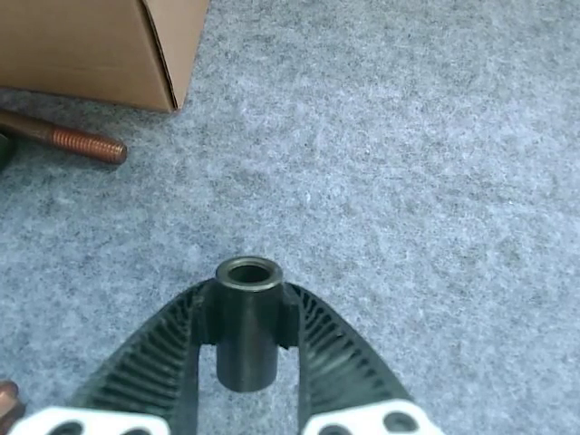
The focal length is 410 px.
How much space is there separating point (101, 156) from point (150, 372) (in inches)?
3.80

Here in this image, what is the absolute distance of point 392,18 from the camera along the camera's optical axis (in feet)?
0.640

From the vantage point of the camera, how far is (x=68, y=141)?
0.507 ft

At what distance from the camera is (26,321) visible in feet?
0.461

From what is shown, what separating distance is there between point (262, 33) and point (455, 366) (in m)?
0.156

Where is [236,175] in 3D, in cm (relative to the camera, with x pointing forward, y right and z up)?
(16.3, -1.8, 1.3)

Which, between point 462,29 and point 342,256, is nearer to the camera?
point 342,256

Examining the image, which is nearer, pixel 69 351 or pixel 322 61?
pixel 69 351

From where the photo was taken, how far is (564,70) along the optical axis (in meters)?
0.192

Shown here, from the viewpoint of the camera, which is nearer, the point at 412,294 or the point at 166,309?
the point at 166,309

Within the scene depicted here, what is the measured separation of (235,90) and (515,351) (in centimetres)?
14.8

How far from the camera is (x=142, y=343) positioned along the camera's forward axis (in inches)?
3.70

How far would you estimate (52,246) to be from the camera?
14.9 cm

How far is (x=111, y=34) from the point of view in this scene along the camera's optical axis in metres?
0.132

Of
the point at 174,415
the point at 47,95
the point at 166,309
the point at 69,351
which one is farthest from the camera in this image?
the point at 47,95

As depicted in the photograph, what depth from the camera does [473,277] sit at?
15.7cm

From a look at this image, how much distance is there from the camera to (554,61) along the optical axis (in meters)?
0.194

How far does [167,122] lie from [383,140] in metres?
0.089

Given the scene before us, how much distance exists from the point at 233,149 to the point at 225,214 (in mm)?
28

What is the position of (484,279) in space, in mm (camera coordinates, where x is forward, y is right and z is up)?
(158, 76, -27)

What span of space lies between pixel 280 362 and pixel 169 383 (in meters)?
0.065

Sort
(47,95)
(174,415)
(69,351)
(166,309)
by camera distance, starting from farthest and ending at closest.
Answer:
1. (47,95)
2. (69,351)
3. (166,309)
4. (174,415)

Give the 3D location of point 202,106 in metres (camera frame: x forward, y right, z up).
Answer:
(0.172, -0.033, 0.043)
